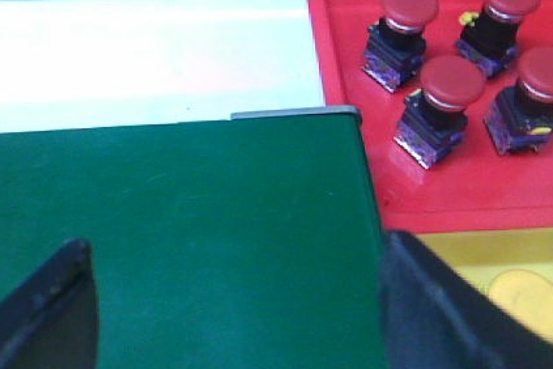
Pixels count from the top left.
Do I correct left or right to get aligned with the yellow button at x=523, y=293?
right
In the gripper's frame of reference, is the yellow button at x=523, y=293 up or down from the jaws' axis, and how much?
down: 0.124 metres
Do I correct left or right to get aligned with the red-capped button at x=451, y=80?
right
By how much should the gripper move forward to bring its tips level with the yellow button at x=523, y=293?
approx. 0.166 metres
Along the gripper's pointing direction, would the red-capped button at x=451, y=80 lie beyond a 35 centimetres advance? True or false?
false
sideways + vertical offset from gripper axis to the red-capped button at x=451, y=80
right: 0.126 metres, then down: 0.050 metres
